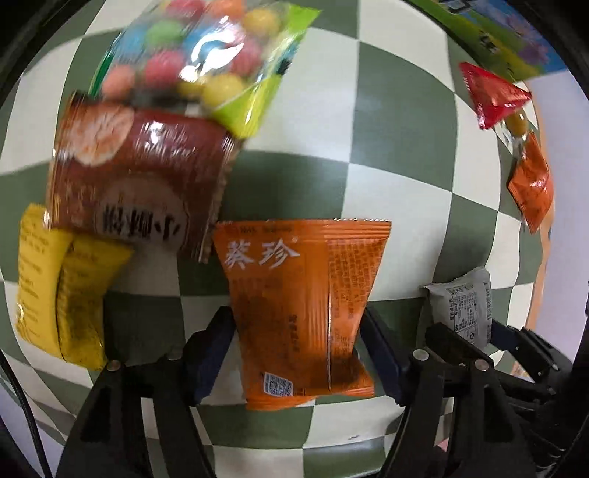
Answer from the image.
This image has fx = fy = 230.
[request] Work out how far pixel <374, 195> is from the camera's viewpoint. I need it in cm. Use a full sentence.
[reply] Looking through the camera, pixel <374, 195> is about 9.7 centimetres away.
[request] What's the distance from my viewpoint to pixel <334, 78> (cm)? Use a full sentence.
[reply] The depth of pixel <334, 78> is 7.6 centimetres.
[request] Estimate how far pixel <248, 293> lies from pixel <238, 304> in the physical scene. I need it in cm. Use a full sentence.
[reply] The Euclidean distance from pixel <238, 304> to pixel <248, 293> measures 0.7 centimetres.
